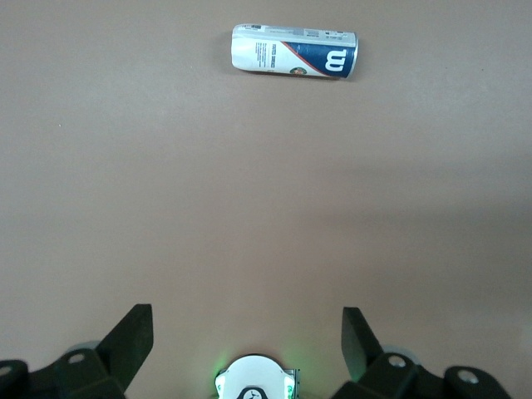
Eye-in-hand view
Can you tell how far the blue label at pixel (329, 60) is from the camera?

54.1 cm

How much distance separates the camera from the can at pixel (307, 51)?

53.4 cm

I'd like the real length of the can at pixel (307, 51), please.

20.9 cm

